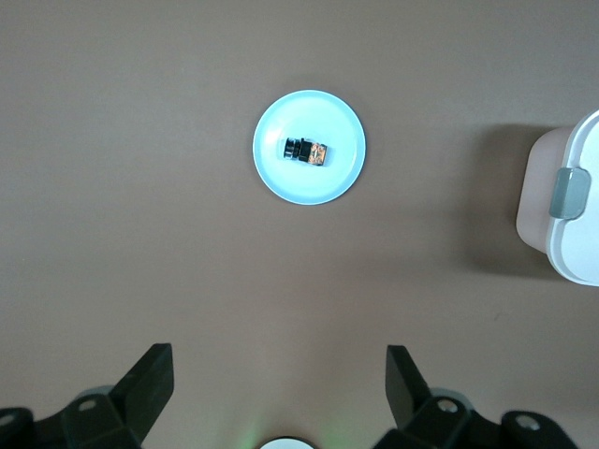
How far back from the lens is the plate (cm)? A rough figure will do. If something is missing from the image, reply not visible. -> 61 cm.
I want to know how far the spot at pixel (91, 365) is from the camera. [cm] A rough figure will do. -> 71 cm.
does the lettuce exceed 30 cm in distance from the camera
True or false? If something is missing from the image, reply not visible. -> not visible
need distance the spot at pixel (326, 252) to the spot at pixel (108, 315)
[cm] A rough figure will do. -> 43 cm.
